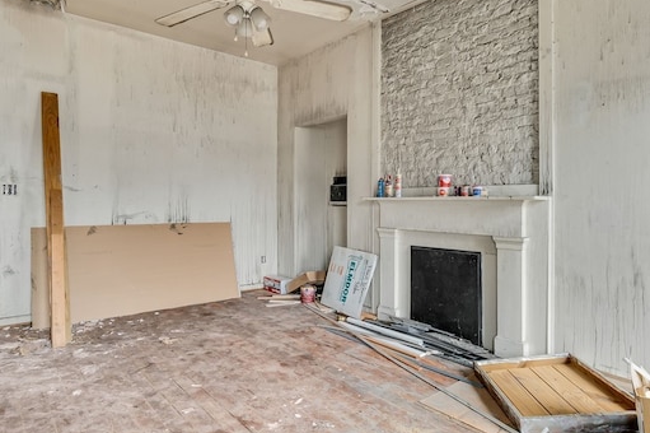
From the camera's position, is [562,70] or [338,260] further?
[338,260]

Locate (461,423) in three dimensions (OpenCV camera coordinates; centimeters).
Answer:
(76, 116, 233)

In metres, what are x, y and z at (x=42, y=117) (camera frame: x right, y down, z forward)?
(-2.95, -1.03, 3.96)

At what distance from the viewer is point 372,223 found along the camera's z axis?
453 cm

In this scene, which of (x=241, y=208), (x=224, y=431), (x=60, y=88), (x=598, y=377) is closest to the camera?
(x=224, y=431)

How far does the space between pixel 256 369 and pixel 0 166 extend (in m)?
3.30

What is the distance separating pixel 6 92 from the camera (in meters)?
3.80

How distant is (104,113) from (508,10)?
13.8ft

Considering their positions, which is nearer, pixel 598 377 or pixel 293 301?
pixel 598 377

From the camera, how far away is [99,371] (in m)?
2.88

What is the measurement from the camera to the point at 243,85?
5.47m

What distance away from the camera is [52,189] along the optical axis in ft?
12.8

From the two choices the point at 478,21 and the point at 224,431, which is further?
the point at 478,21

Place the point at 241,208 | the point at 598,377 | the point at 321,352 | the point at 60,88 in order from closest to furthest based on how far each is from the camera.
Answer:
1. the point at 598,377
2. the point at 321,352
3. the point at 60,88
4. the point at 241,208

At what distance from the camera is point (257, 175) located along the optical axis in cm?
568

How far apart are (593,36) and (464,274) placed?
204cm

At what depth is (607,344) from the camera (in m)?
2.84

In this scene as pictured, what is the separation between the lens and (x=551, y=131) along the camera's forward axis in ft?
9.86

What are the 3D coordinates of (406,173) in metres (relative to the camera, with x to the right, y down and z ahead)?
(0.83, -0.44, 4.13)

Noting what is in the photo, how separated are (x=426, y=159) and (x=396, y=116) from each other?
24.5 inches

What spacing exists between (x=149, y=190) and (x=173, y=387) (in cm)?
277

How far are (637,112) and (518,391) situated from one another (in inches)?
76.6

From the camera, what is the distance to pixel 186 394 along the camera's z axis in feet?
8.51
